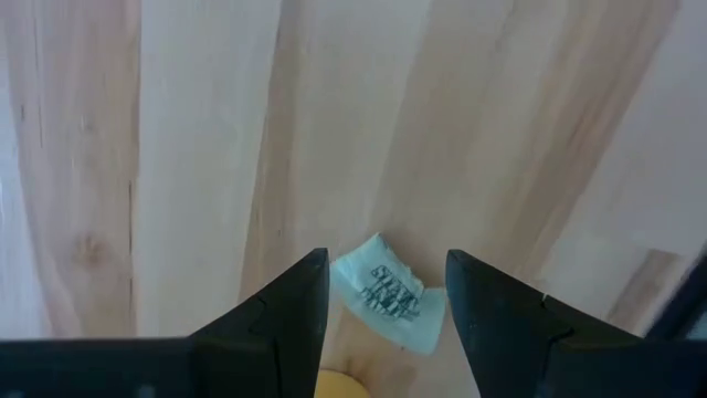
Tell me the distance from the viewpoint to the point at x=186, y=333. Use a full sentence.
The scene depth at the point at x=186, y=333 is 163 mm.
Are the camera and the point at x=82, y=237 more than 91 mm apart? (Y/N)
Y
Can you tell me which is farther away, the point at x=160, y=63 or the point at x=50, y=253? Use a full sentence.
Out of the point at x=160, y=63 and the point at x=50, y=253, the one further from the camera is the point at x=50, y=253.
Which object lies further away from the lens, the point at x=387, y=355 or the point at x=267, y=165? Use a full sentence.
In this photo, of the point at x=387, y=355 and the point at x=267, y=165, the more distant one is the point at x=387, y=355.
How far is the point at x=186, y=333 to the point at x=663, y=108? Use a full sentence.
The actual distance between the point at x=186, y=333 and the point at x=663, y=108 is close to 213 mm.
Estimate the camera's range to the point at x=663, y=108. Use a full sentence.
The distance from the camera to the point at x=663, y=108 is 126 mm.
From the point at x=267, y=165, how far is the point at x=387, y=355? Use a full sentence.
In the real scene, the point at x=267, y=165 and the point at x=387, y=355 are separated by 106 mm, point to point.
